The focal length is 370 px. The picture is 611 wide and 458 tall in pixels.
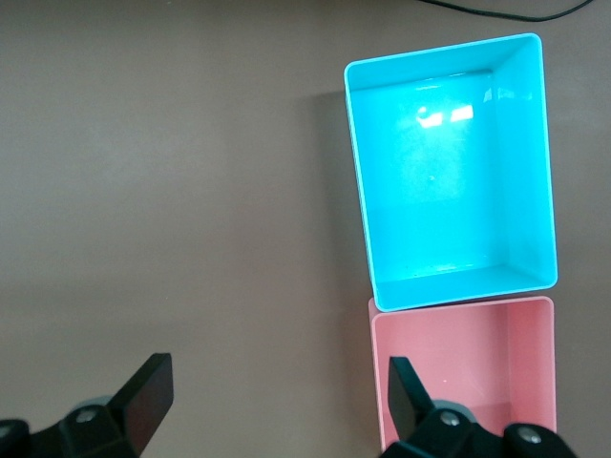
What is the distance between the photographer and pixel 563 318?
584 millimetres

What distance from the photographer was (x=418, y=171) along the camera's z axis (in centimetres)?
56.7

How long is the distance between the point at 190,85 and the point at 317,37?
0.203 metres

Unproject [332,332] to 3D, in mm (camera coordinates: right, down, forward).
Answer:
(40, 164, 595)

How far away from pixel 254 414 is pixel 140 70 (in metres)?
0.577

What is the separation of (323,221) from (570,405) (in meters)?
0.507

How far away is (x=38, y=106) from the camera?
22.18 inches

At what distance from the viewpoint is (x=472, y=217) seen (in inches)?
22.54

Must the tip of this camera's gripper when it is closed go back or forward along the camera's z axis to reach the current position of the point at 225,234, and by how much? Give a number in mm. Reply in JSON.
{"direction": "forward", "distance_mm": 417}

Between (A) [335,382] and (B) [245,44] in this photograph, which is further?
(A) [335,382]

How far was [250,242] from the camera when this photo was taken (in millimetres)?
581

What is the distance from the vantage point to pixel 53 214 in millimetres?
582

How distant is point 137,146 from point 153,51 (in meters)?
0.144

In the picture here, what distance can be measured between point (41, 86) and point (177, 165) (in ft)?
0.782

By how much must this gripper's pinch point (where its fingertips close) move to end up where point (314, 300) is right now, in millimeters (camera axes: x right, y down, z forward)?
(21, 51, 426)

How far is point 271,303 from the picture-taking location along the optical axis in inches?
23.29

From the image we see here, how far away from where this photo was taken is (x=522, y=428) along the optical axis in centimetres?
9.9

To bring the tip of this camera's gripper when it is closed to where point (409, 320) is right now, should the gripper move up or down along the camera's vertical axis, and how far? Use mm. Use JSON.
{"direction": "down", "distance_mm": 84}

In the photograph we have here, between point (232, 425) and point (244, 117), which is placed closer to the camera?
point (244, 117)

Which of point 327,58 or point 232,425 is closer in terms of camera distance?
point 327,58

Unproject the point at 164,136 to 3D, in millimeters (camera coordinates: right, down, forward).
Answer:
(-220, -144, 565)

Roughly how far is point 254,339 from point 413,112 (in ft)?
1.427

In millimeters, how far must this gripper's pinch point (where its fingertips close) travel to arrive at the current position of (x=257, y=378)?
484

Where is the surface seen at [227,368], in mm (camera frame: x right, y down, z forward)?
(-132, 227, 605)

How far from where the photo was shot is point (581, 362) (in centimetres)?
59.1
